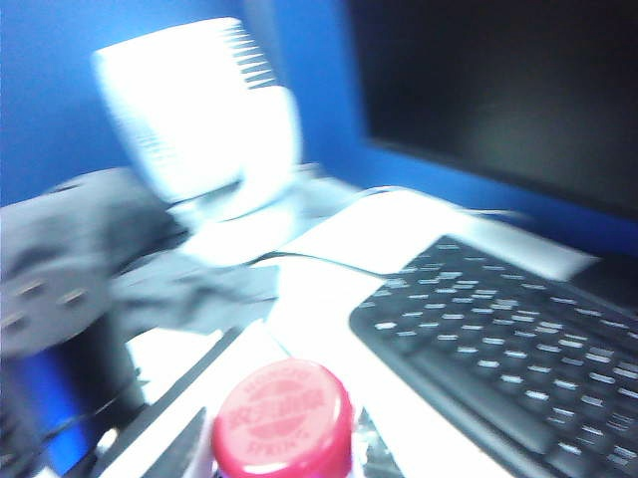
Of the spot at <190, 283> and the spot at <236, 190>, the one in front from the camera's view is the spot at <190, 283>.
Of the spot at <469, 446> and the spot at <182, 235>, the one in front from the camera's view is the spot at <469, 446>.
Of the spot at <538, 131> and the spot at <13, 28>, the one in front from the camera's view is the spot at <538, 131>.
